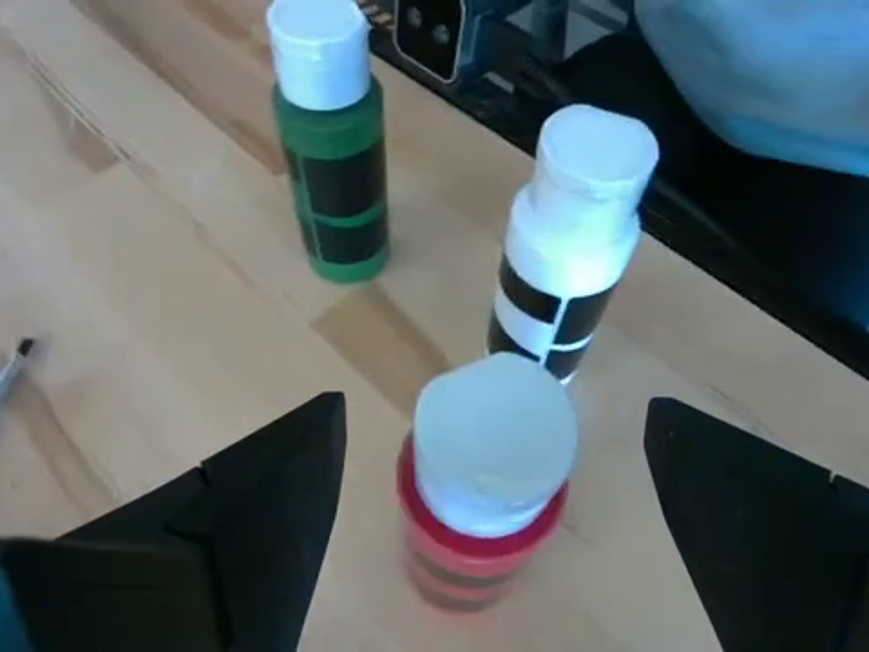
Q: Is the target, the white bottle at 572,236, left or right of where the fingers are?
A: Right!
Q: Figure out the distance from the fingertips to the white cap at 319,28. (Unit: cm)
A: Roughly 11.4 cm.
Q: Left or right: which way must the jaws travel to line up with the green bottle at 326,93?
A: I'd say left.
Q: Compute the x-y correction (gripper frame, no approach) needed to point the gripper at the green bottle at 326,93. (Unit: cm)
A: It's 4.4 cm left and 6.2 cm up in the gripper's frame.
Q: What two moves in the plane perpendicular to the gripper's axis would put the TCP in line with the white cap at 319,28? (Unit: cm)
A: The sideways and vertical offset from the gripper's axis to the white cap at 319,28 is 4.4 cm left and 7.7 cm up.
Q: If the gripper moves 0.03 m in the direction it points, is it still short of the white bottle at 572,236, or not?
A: yes
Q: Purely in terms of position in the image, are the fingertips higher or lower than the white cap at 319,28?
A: The fingertips are lower in the image.
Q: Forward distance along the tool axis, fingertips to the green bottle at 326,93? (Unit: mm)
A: Approx. 77 mm.
